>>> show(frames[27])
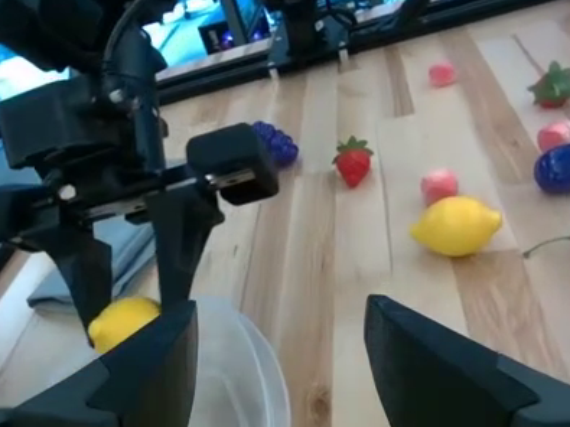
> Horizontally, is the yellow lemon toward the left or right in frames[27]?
left
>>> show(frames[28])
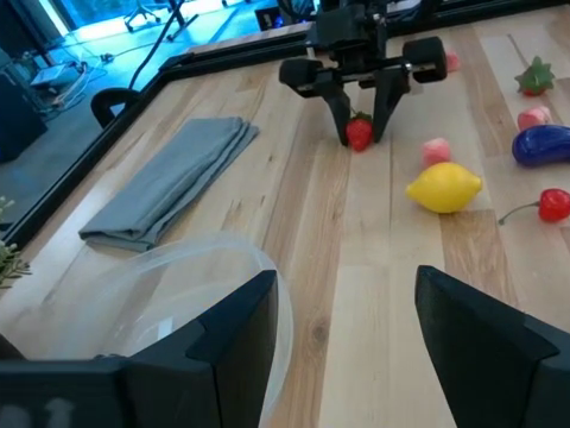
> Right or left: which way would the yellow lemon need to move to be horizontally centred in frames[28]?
left
